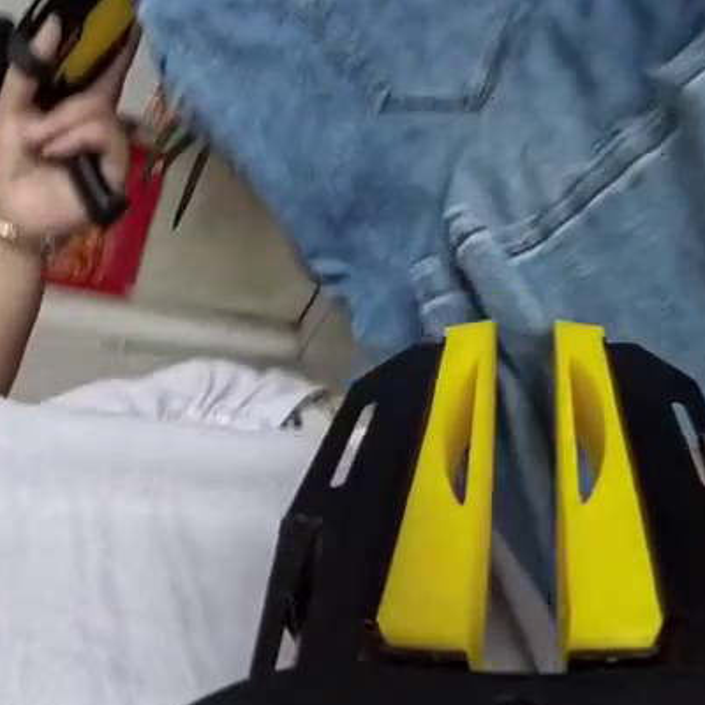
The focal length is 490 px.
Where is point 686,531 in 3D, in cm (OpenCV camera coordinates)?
(4.9, 2.8, 6.0)

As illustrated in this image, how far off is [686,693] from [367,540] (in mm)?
50

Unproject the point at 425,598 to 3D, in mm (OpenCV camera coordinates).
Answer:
(9, 34, 65)

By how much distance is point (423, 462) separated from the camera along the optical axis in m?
0.08

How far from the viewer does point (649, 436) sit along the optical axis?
76mm

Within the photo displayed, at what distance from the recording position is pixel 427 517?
75mm

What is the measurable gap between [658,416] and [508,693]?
0.06 metres

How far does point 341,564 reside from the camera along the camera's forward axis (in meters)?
0.07

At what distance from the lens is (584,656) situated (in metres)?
0.05

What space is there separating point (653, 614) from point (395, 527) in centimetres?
4.0

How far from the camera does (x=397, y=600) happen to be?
6.5 cm

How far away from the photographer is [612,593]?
0.187 feet

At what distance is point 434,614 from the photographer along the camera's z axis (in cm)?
6.2

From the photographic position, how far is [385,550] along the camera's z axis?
72 millimetres

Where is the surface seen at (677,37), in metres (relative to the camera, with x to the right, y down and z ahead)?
(0.120, -0.128, 0.143)
